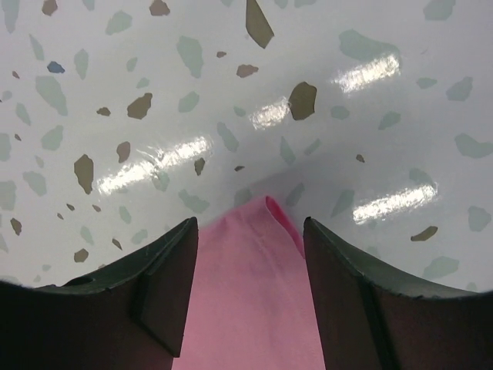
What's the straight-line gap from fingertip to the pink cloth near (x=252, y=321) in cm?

8.1

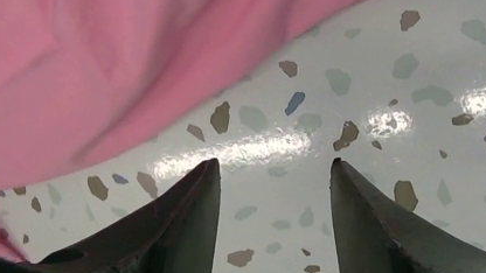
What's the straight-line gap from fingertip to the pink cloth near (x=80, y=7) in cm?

14.6

